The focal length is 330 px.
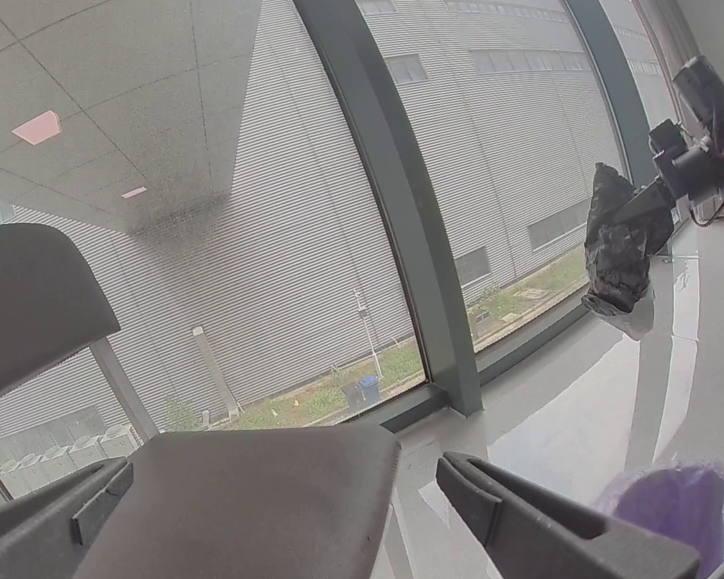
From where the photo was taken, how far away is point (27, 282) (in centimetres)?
22.1

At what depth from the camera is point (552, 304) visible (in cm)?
133.1

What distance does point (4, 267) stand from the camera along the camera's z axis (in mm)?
197

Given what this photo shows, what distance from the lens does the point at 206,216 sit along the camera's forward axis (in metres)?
0.83

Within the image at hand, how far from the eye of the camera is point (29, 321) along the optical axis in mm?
212
